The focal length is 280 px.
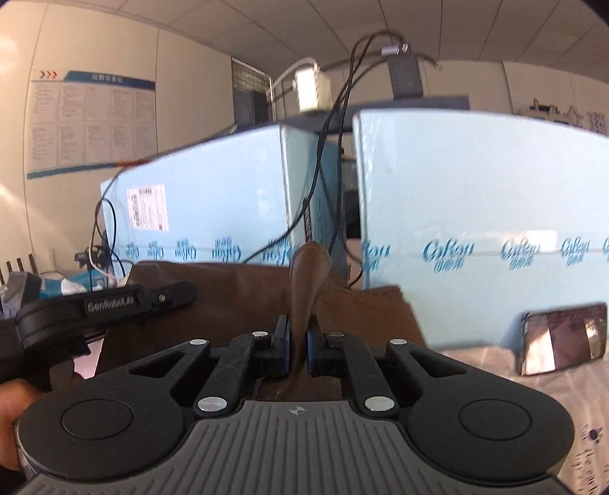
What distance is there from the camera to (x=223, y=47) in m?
2.39

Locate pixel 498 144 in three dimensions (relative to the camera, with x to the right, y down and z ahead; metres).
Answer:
(0.190, -0.103, 0.201)

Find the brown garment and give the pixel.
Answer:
[236, 289]

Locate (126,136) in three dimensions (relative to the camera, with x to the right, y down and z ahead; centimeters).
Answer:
(-126.9, -89.2, 174.4)

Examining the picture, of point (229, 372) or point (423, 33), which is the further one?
point (423, 33)

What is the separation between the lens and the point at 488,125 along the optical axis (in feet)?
0.65

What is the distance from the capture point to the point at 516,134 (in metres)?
0.19

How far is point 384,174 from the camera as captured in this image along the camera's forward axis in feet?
0.78

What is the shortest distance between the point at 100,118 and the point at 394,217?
215.9 cm

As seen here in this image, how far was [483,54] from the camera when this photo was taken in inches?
86.41

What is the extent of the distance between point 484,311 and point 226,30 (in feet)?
9.73

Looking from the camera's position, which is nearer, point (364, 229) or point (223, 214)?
point (364, 229)

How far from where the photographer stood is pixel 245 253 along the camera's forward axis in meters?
0.32

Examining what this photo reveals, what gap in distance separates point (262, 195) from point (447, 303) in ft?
0.73

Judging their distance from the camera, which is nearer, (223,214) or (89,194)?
(223,214)

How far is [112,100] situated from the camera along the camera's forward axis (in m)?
1.56

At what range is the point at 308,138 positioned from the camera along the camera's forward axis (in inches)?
11.81

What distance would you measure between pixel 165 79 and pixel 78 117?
2.948ft
